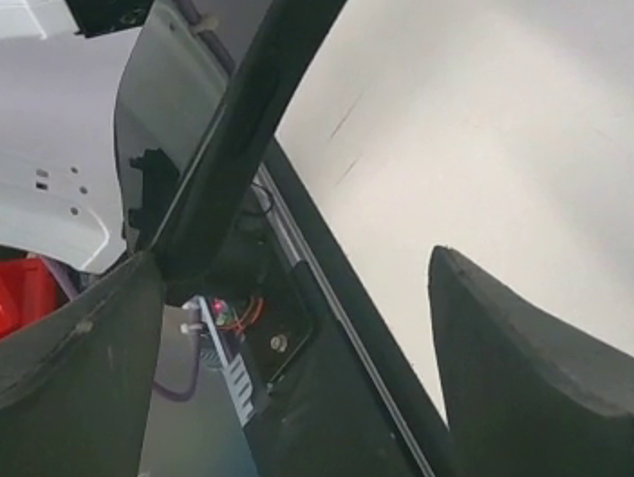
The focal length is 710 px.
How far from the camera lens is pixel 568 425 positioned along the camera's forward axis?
0.072m

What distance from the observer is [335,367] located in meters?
0.518

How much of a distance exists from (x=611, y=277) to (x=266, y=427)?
29.4 centimetres

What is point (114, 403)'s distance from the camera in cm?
10.9

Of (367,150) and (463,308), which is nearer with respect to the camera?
(463,308)

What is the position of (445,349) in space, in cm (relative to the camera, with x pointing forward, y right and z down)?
(13.3, 2.4, 2.0)

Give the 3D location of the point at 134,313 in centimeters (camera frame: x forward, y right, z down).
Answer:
(12.1, -3.1, 1.3)

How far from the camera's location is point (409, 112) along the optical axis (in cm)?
51.7

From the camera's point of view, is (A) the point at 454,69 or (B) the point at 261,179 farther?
(B) the point at 261,179

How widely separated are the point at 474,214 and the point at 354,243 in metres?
0.108

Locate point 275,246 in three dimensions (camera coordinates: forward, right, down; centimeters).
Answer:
(59.4, -3.5, 0.6)

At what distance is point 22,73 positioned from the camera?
2.446 ft

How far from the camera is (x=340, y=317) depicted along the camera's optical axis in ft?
1.737

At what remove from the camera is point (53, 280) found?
867mm

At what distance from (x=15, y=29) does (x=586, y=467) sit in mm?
317

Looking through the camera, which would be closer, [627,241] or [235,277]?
[627,241]

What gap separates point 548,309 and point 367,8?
306 millimetres

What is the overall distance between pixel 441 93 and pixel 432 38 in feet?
0.157

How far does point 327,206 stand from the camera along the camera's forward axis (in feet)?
1.853

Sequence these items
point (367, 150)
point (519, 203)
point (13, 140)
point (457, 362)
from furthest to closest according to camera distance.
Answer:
1. point (13, 140)
2. point (367, 150)
3. point (519, 203)
4. point (457, 362)

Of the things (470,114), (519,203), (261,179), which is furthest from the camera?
(261,179)

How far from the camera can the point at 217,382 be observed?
2.045 feet

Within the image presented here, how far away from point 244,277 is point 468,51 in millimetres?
249
